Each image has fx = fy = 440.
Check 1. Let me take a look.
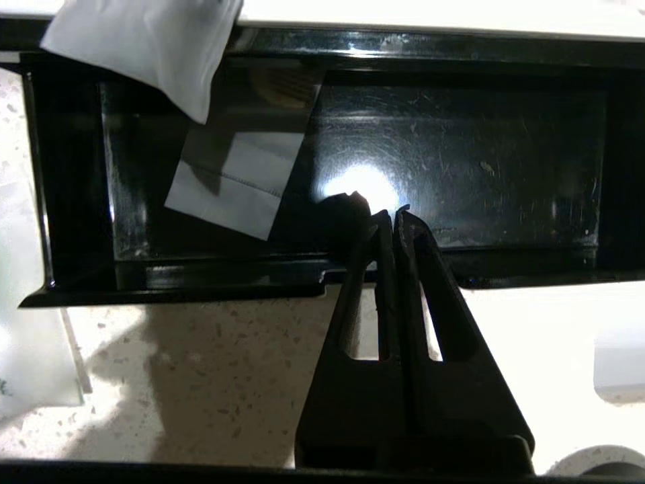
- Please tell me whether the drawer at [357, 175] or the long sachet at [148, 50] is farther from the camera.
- The farther one is the drawer.
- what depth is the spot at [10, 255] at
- Around 171 mm.
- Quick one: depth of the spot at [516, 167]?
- Around 169 mm.
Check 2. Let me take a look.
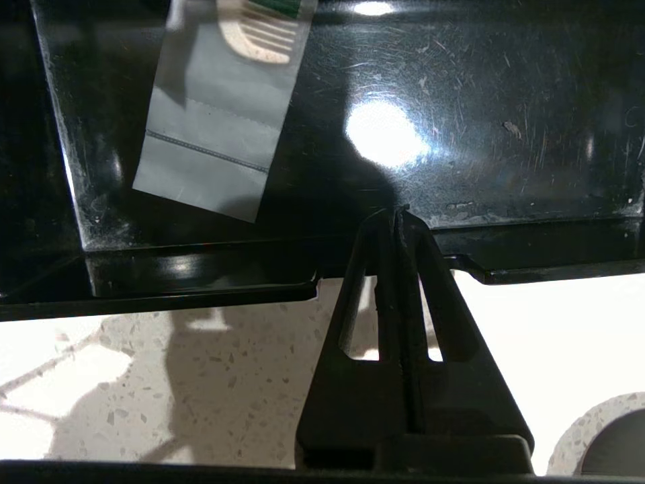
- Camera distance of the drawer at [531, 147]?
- Maybe 144 mm.
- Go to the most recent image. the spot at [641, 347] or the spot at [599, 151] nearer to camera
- The spot at [599, 151] is the nearer one.
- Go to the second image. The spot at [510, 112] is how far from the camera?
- Approximately 140 mm.
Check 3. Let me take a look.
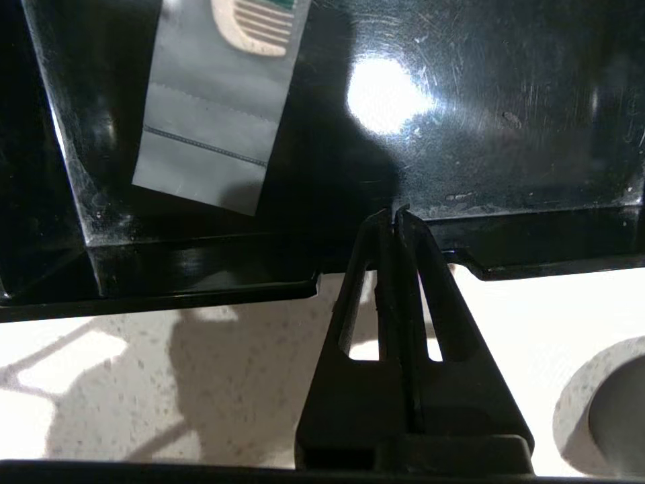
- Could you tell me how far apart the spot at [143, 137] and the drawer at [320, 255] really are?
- About 66 mm.
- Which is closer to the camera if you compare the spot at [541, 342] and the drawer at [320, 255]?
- The nearer one is the drawer at [320, 255].
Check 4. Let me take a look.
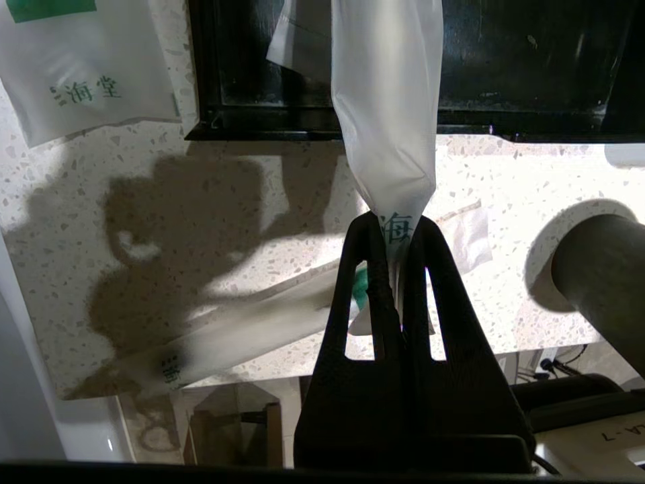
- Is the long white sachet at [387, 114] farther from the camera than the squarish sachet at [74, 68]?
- no
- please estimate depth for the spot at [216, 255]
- The depth is 236 mm.
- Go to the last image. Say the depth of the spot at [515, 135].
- Roughly 176 mm.
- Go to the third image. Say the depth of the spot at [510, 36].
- Its depth is about 133 mm.
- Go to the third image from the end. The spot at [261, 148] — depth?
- Estimated at 142 mm.
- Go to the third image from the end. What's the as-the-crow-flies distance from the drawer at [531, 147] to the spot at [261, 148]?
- I get 90 mm.
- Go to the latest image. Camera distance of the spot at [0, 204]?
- About 213 mm from the camera.
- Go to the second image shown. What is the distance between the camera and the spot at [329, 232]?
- That's 152 mm.
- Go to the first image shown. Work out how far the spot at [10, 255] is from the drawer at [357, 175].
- I'd say 133 mm.
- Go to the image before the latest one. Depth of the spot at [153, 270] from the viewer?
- It's roughly 132 mm from the lens.
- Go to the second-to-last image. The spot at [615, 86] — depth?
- The depth is 138 mm.
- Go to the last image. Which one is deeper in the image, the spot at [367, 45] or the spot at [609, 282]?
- Probably the spot at [609, 282].
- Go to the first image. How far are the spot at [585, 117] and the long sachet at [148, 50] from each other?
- Around 159 mm.
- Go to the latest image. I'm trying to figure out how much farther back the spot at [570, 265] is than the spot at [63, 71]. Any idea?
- 69 mm.
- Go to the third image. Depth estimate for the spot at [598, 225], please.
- 140 mm from the camera.
